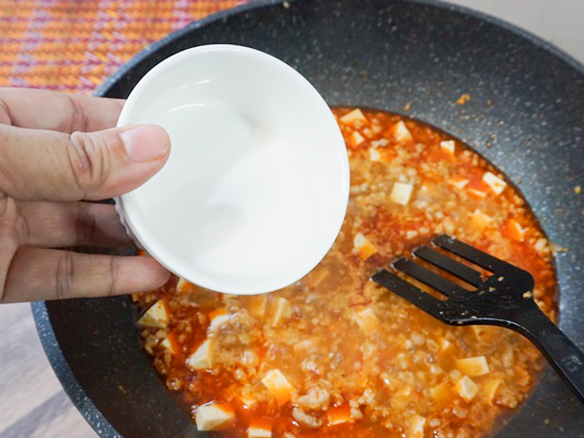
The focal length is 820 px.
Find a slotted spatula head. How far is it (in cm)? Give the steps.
Position in the image: (462, 300)
Edges: (376, 272), (532, 299)
Size in pixels = √((532 − 376)² + (299 − 272)²) = 158 px
True size ≈ 8.1 cm
Depth = focal length × true size ÷ size in pixels = 820 × 8.1 ÷ 158 = 42.0 cm
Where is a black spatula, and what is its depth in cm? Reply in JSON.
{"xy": [564, 357], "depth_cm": 37.0}
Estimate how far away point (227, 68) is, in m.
0.37
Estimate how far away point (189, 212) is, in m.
0.36
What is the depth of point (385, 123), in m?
0.52
